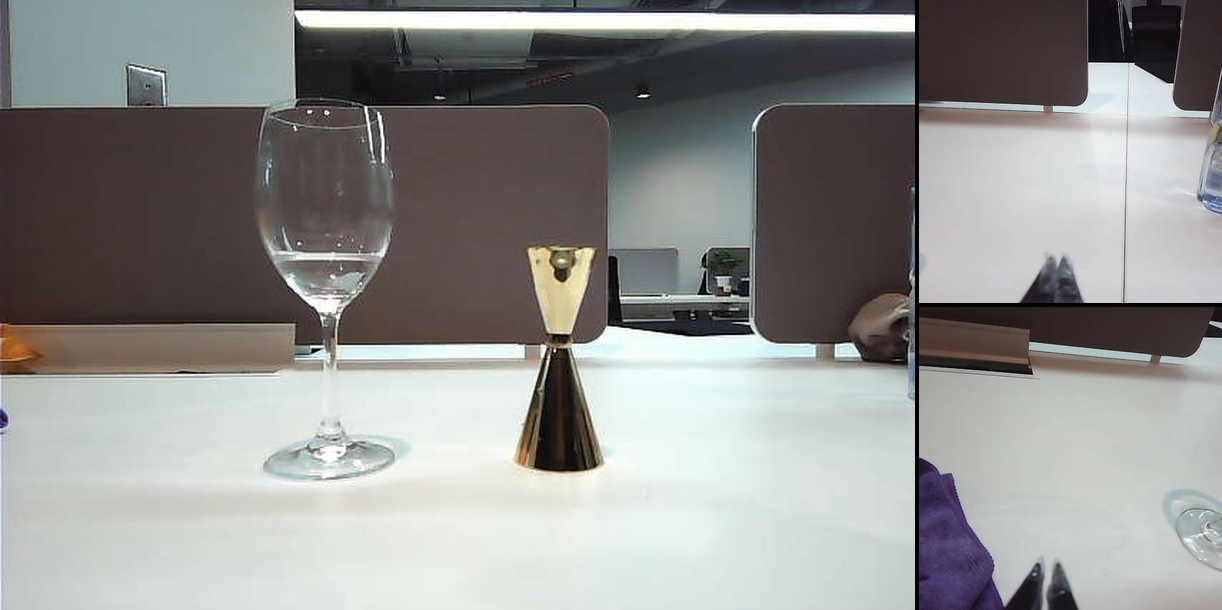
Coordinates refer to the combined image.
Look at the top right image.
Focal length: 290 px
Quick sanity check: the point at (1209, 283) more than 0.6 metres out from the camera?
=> no
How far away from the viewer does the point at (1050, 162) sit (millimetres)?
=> 503 millimetres from the camera.
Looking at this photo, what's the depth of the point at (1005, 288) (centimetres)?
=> I'd estimate 28.0 centimetres.
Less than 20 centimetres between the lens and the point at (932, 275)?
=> no
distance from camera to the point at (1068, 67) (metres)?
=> It's 0.658 metres away.
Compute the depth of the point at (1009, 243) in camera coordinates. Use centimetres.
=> Somewhere near 33.1 centimetres.
